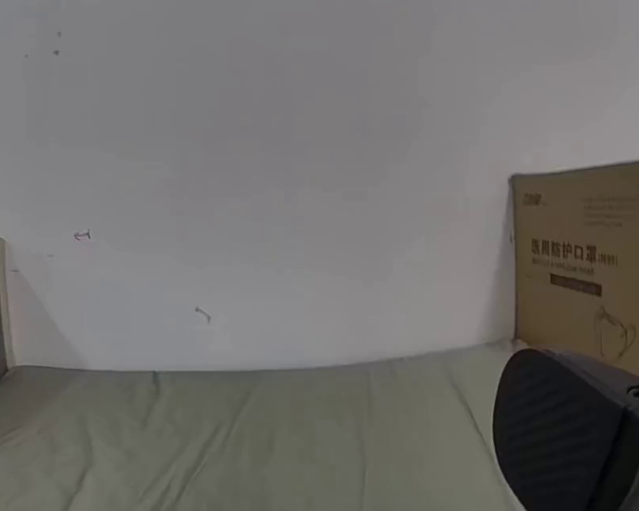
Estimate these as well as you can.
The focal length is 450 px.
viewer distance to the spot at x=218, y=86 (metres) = 1.16
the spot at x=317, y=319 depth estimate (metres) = 1.27
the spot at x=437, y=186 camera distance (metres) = 1.29
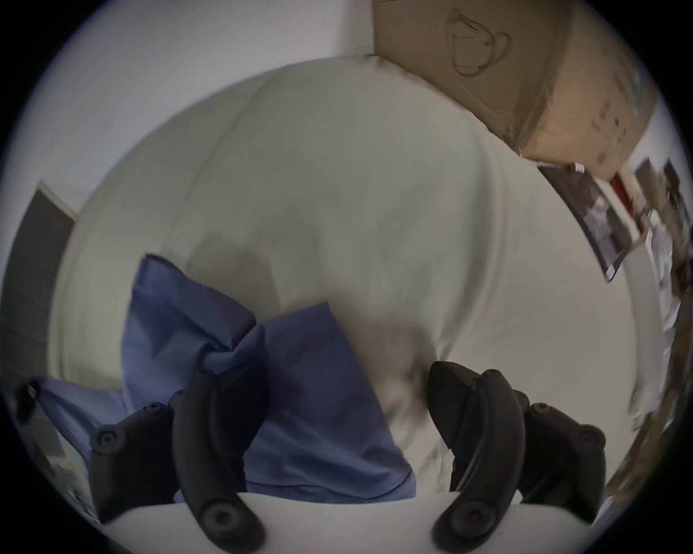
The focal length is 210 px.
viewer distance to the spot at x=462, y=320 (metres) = 0.09
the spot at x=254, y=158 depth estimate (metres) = 0.14
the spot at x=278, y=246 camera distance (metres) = 0.11
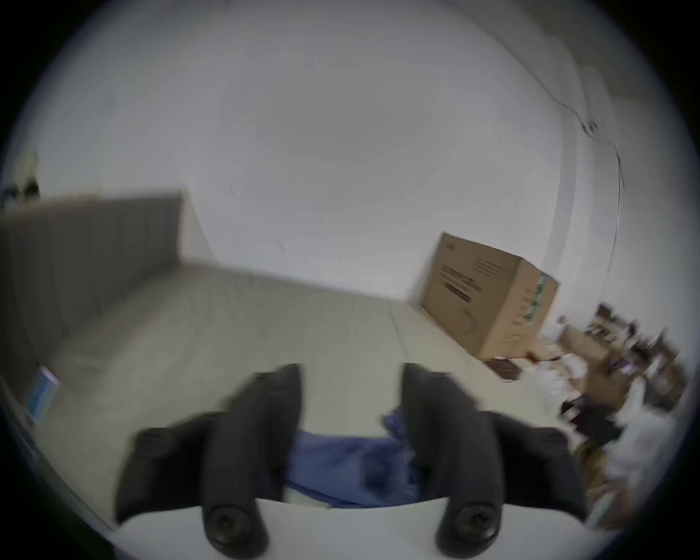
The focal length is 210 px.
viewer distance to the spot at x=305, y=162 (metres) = 0.94
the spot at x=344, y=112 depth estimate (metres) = 0.87
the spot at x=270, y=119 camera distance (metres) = 0.81
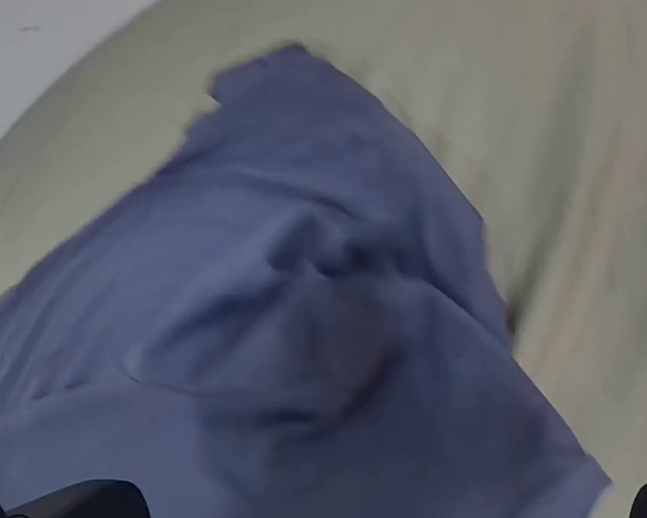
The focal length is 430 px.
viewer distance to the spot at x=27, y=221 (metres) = 0.53
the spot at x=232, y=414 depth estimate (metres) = 0.22
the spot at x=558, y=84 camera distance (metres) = 0.25
